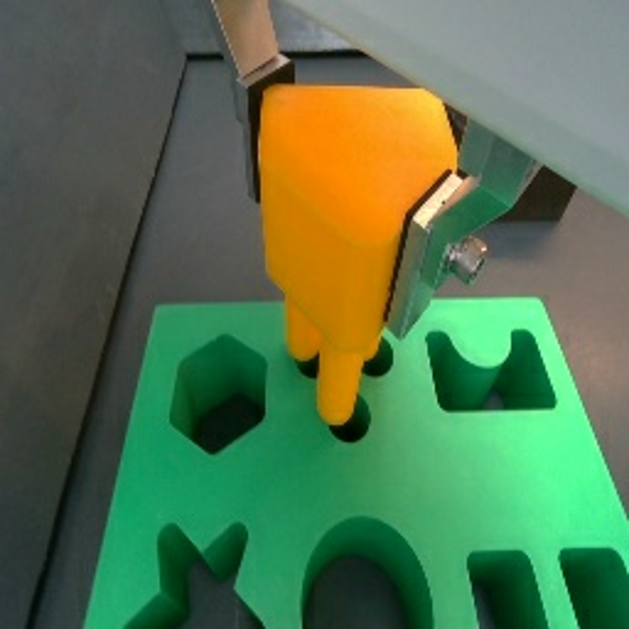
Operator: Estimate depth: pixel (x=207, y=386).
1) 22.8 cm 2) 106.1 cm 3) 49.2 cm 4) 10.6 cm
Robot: 1) 22.8 cm
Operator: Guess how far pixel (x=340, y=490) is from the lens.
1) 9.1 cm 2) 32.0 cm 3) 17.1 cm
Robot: 3) 17.1 cm
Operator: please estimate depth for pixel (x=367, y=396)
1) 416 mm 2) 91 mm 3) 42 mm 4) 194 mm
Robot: 4) 194 mm
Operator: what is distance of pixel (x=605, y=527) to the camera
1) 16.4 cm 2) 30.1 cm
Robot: 1) 16.4 cm
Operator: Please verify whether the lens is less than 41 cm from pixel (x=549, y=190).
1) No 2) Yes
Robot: 2) Yes
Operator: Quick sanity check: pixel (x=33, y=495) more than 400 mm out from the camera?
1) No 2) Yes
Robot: 1) No
